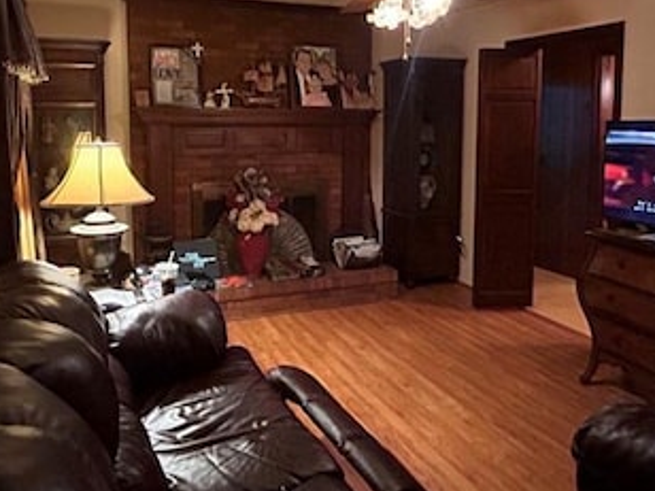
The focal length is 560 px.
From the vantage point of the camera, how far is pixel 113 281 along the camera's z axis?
304cm

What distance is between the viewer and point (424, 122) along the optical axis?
14.6 ft

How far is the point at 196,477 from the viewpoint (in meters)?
1.64

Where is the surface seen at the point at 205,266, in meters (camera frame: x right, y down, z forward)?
(-0.83, 0.12, 3.74)

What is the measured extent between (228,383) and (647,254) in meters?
2.00

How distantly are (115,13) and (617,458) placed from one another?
4.16 m

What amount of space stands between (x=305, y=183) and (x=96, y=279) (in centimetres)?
227

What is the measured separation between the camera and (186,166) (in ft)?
14.3

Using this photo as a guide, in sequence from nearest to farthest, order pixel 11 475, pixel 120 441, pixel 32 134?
1. pixel 11 475
2. pixel 120 441
3. pixel 32 134

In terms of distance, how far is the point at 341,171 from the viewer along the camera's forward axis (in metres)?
4.93

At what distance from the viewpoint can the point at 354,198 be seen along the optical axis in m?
5.01

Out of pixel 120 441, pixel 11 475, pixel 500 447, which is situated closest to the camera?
pixel 11 475

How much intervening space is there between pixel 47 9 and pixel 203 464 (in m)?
3.61

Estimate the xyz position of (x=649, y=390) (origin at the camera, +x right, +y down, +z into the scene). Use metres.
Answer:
(1.50, 0.65, 2.86)

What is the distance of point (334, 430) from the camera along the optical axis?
5.18ft

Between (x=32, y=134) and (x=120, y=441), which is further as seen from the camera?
(x=32, y=134)

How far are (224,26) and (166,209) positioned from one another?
1.57m

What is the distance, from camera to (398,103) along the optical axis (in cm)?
445

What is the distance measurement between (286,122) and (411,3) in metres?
2.44

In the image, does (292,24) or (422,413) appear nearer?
(422,413)

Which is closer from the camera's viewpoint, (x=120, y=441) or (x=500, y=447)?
(x=120, y=441)

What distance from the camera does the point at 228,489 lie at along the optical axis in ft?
5.22

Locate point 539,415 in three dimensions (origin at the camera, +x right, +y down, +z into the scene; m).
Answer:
(0.96, 0.75, 2.78)
